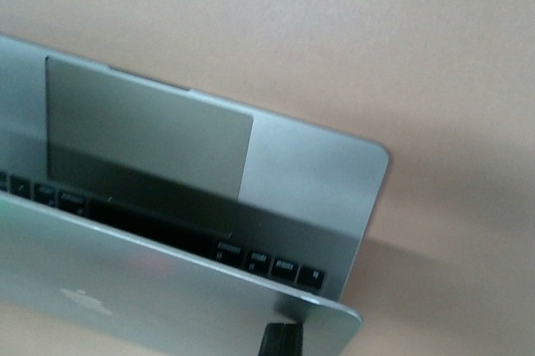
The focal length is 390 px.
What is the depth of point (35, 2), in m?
0.234
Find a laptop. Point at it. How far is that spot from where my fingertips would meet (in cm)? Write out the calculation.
Where the fingertips would meet: at (286, 347), depth ≈ 16.4 cm
Laptop: at (172, 219), depth ≈ 26.5 cm
Forward = object depth - fingertip depth = 26.5 - 16.4 = 10.1 cm
Right of the fingertips ≈ -8.4 cm
Down from the fingertips ≈ -5.1 cm
Distance = sqrt(forward^2 + right^2 + down^2) = sqrt(10.1^2 + (-8.4)^2 + (-5.1)^2) = 14.1 cm
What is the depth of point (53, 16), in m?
0.235
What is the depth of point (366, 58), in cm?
21.8
